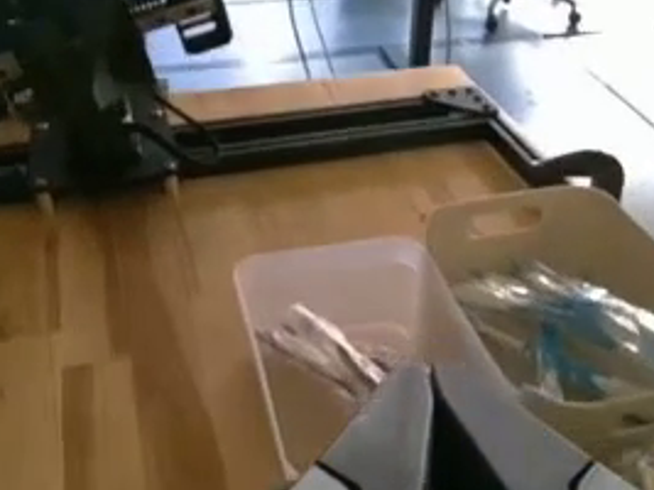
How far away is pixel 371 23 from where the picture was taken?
335.4cm

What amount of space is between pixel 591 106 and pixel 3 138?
2.42m

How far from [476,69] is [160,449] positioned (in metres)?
2.77

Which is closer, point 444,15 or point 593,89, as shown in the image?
point 593,89

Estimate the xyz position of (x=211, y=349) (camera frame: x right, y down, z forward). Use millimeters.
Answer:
(-76, 70, 535)

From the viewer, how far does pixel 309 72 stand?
2932 mm

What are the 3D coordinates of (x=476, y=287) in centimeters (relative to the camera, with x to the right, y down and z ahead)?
(10.1, 2.9, 52.7)

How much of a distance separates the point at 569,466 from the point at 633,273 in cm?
47.4

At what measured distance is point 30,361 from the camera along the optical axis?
0.53 m

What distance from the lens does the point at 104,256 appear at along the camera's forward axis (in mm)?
621

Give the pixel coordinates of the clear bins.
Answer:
(275, 366)

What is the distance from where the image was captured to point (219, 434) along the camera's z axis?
47.5 cm

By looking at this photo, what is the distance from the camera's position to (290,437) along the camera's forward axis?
0.47 m

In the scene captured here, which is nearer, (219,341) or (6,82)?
(6,82)

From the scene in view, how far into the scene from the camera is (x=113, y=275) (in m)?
0.60

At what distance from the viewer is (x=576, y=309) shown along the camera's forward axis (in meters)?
0.47

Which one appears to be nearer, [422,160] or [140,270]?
[140,270]

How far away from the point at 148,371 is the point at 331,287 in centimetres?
13.1
